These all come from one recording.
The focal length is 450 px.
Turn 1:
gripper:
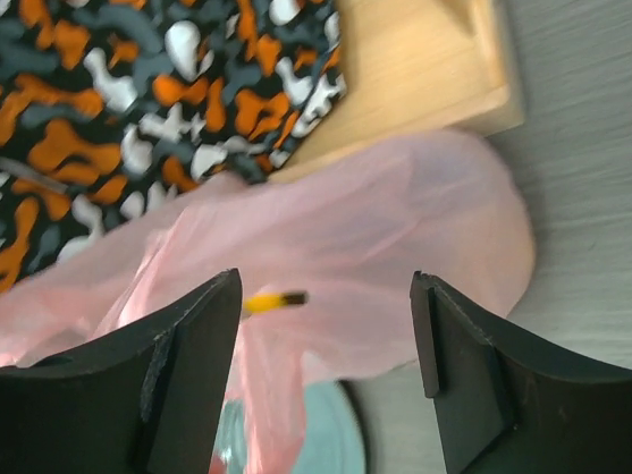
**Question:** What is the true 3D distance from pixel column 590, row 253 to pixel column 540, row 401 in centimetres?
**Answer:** 32.7 cm

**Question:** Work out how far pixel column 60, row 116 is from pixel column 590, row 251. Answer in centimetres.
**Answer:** 44.8 cm

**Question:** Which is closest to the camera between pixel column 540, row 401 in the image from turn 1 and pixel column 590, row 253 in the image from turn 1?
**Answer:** pixel column 540, row 401 in the image from turn 1

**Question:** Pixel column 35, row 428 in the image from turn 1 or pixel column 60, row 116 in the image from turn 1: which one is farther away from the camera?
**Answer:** pixel column 60, row 116 in the image from turn 1

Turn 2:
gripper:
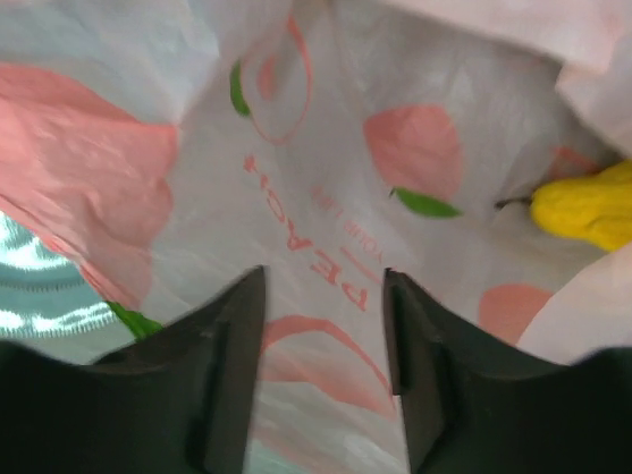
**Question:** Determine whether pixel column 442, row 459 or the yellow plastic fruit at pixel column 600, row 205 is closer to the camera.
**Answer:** pixel column 442, row 459

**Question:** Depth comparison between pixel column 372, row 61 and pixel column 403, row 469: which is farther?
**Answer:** pixel column 403, row 469

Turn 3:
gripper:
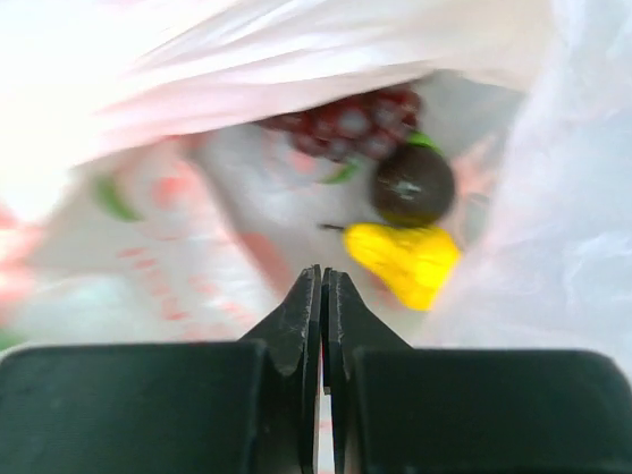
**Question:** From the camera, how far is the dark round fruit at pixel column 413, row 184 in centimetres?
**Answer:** 31.9 cm

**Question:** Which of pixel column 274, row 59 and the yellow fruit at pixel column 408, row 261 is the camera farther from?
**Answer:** the yellow fruit at pixel column 408, row 261

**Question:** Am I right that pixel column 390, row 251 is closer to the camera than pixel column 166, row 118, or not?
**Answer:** no

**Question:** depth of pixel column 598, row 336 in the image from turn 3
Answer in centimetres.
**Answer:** 36.3 cm

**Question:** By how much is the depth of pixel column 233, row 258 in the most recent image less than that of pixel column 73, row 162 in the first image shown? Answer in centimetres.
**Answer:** 5.7 cm

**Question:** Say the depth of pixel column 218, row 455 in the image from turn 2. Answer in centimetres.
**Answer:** 9.1 cm

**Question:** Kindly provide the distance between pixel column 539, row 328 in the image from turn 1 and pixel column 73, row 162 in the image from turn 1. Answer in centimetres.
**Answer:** 42.4 cm

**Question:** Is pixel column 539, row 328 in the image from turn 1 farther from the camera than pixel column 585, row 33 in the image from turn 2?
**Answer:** yes

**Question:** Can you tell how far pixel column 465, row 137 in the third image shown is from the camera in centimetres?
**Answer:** 37.7 cm

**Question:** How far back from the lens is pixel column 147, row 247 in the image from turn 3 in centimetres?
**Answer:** 34.0 cm

